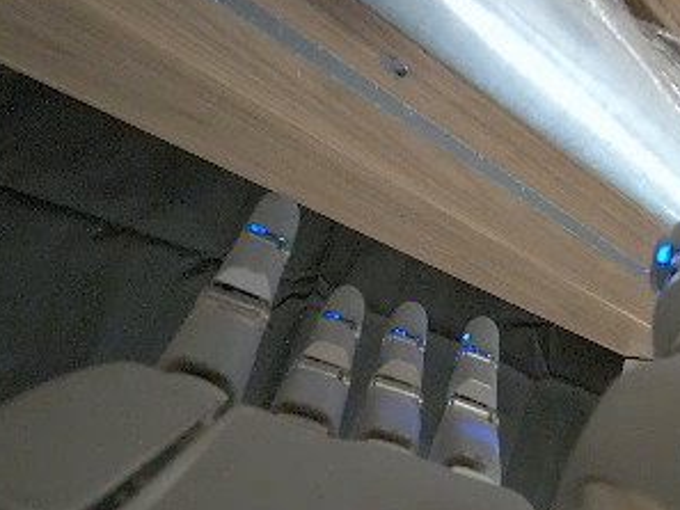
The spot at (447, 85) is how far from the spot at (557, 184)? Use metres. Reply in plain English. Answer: Measured point to point, the spot at (557, 184) and the spot at (447, 85) are 0.102 m apart.
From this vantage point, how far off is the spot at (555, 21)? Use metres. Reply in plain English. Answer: The spot at (555, 21) sits 0.150 m from the camera.
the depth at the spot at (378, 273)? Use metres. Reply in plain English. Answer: The depth of the spot at (378, 273) is 0.682 m.
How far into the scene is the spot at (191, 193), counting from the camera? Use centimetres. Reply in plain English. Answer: The estimated depth of the spot at (191, 193) from the camera is 60.2 cm.
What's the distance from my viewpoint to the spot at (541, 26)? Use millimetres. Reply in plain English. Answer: In camera coordinates, the spot at (541, 26) has a depth of 151 mm.
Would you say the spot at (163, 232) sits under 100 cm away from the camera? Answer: Yes
